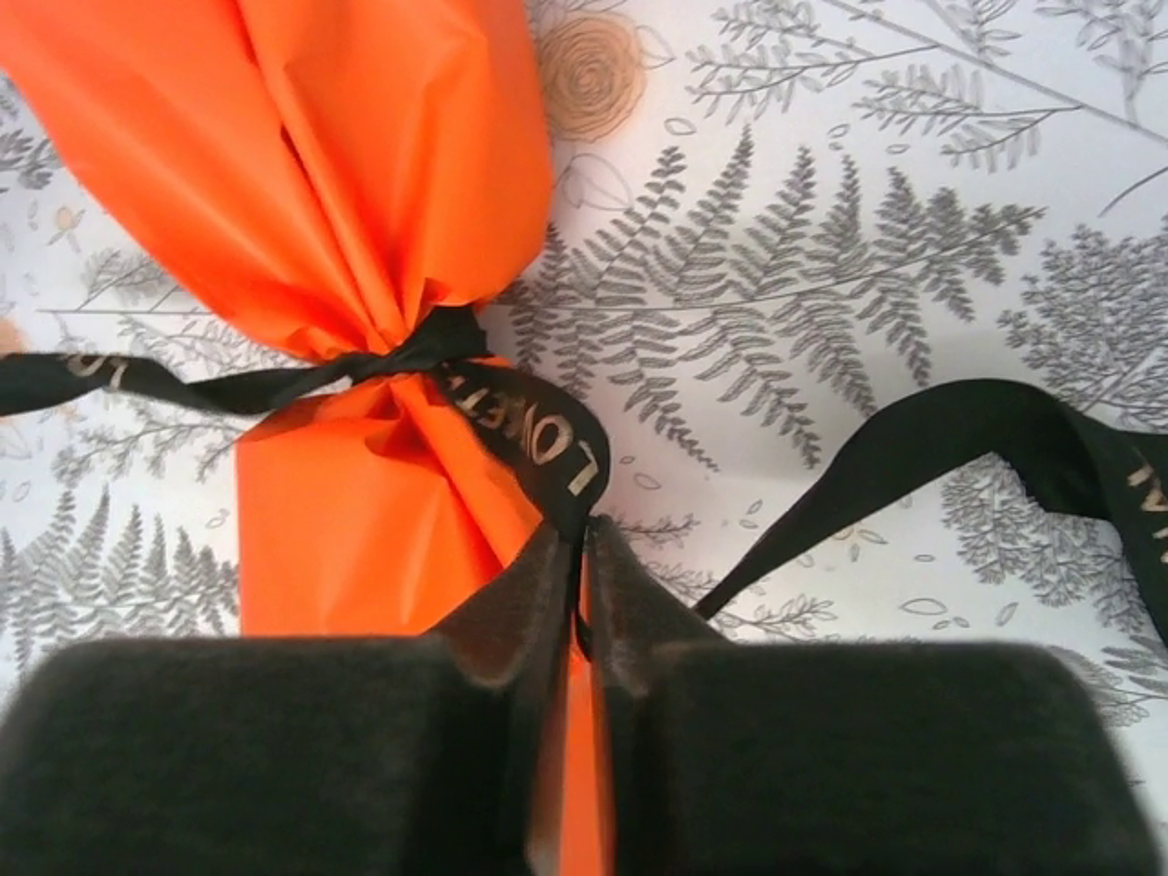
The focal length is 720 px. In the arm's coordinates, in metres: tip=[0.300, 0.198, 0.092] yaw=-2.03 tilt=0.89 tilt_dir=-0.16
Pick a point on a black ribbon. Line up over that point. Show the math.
Black ribbon: pixel (1081, 466)
Where the gripper would land: (669, 489)
Gap right in the image ≈ 0.111 m
Gap up in the image ≈ 0.011 m
Image right, in the arm's axes = (cos(yaw), sin(yaw)) = (cos(-2.03), sin(-2.03)) = (-0.443, -0.896)
Image up, in the arm's axes = (-sin(yaw), cos(yaw)) = (0.896, -0.443)
Move = gap right * image right + gap up * image up = 0.111 * (-0.443, -0.896) + 0.011 * (0.896, -0.443) = (-0.039, -0.104) m
Target = tip + move = (0.300, 0.198) + (-0.039, -0.104) = (0.261, 0.094) m
Distance to move = sqrt((-0.039)^2 + (-0.104)^2) = 0.111 m
Lined up already (within 0.02 m)? 0.111 >= 0.02, so no
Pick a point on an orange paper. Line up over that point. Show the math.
Orange paper: pixel (331, 165)
Where the gripper would land: (669, 489)
Gap right in the image ≈ -0.073 m
Gap up in the image ≈ 0.088 m
Image right, in the arm's axes = (cos(yaw), sin(yaw)) = (cos(-2.03), sin(-2.03)) = (-0.443, -0.896)
Image up, in the arm's axes = (-sin(yaw), cos(yaw)) = (0.896, -0.443)
Move = gap right * image right + gap up * image up = -0.073 * (-0.443, -0.896) + 0.088 * (0.896, -0.443) = (0.111, 0.026) m
Target = tip + move = (0.300, 0.198) + (0.111, 0.026) = (0.411, 0.224) m
Distance to move = sqrt(0.111^2 + 0.026^2) = 0.114 m
Lined up already (within 0.02 m)? 0.114 >= 0.02, so no
